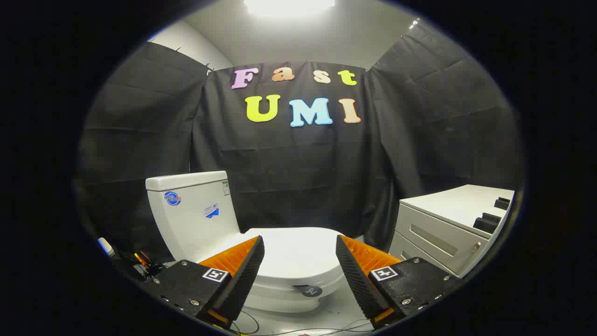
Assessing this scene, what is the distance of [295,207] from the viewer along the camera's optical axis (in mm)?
1125

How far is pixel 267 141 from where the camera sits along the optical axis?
1.159m

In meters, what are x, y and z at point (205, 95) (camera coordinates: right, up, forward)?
(-0.941, 0.874, 1.061)

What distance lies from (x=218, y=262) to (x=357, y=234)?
1.351m

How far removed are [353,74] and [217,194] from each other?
72.11 inches

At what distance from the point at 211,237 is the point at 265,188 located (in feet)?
2.393

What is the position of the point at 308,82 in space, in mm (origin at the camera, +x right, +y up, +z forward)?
(63, 1040, 1262)

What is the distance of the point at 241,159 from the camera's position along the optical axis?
1.123 meters

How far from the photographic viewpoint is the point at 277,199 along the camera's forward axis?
3.669 feet

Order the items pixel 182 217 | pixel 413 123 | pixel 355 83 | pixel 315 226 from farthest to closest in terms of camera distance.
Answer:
pixel 355 83, pixel 315 226, pixel 413 123, pixel 182 217

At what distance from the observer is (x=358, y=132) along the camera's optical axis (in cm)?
121.4

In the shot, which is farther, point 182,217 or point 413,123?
point 413,123

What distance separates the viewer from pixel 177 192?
1.014ft

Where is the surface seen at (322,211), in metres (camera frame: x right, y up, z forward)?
(0.154, -0.333, 1.144)

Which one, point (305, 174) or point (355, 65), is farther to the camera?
point (355, 65)

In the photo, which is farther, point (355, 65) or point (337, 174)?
point (355, 65)

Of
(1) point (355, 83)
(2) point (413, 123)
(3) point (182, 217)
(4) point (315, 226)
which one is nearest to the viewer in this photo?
(3) point (182, 217)

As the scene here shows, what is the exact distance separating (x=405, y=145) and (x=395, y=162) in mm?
166

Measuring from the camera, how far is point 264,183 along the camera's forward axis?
1.120 m

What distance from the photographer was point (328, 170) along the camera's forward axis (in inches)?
45.86

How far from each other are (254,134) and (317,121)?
0.531 m

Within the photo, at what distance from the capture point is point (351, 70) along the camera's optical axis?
1313 millimetres

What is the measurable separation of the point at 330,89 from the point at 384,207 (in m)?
1.321
